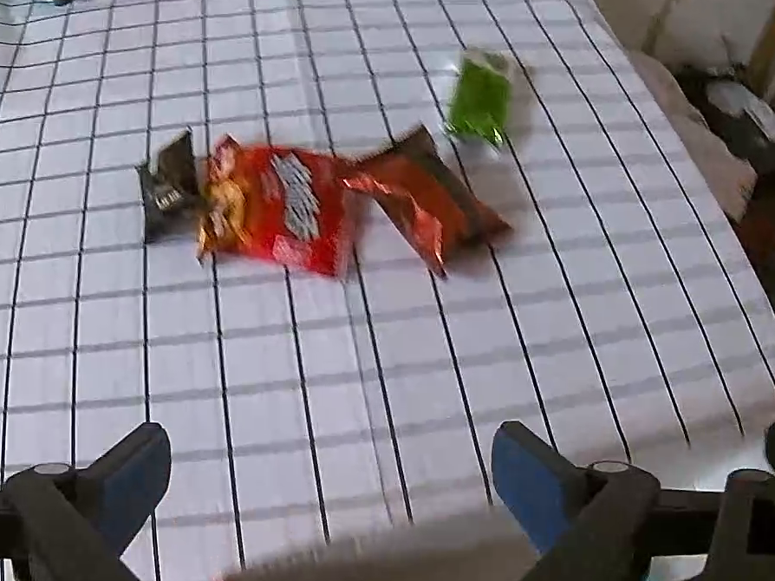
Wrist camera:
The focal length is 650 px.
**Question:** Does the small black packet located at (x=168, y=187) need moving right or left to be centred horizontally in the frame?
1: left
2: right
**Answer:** 2: right

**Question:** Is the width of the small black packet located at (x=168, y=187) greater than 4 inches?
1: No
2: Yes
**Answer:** 1: No

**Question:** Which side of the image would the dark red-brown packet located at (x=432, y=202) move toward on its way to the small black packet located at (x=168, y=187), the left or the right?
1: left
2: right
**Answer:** 1: left

